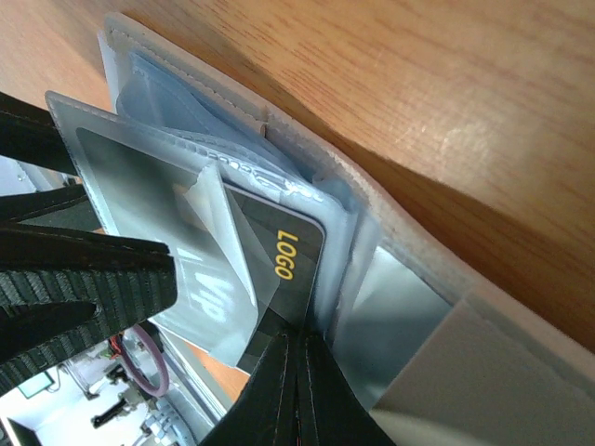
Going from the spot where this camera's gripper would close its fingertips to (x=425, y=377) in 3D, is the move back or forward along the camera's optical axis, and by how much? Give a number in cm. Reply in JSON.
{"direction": "back", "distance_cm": 3.8}

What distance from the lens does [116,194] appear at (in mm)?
90

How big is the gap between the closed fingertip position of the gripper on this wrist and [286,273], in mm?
33

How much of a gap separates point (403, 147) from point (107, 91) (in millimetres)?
110

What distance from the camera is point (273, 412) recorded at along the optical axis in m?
0.06

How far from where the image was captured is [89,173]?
88 mm

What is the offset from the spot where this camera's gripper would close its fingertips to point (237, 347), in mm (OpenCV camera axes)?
(-17, 4, 12)

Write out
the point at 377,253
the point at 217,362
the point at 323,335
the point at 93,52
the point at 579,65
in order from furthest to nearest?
1. the point at 217,362
2. the point at 93,52
3. the point at 323,335
4. the point at 377,253
5. the point at 579,65

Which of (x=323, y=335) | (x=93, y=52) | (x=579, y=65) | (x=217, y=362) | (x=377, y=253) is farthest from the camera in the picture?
(x=217, y=362)

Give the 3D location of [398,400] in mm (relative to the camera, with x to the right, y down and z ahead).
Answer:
(18, 32, 65)

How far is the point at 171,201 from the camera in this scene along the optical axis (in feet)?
0.26

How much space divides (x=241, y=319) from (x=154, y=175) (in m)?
0.04

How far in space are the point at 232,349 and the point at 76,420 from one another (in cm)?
391.0

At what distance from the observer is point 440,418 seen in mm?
59

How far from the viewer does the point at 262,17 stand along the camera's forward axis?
56mm

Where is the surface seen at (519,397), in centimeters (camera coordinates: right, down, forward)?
(2.9, 2.3, 4.7)

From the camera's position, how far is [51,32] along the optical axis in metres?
0.13

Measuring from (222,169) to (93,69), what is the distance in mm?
90

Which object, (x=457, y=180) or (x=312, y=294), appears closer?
(x=457, y=180)

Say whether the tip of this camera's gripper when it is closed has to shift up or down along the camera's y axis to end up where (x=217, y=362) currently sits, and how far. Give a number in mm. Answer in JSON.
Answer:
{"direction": "down", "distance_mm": 49}

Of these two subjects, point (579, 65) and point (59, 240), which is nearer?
point (579, 65)

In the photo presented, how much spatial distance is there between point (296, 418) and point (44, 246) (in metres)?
0.05

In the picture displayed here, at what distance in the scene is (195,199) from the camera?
0.07 metres

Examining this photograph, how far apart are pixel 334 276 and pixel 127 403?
122.13 inches

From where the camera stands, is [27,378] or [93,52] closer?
[27,378]

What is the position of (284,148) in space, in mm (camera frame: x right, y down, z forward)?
(-2, -12, 62)

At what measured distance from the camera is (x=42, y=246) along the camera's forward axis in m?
0.06
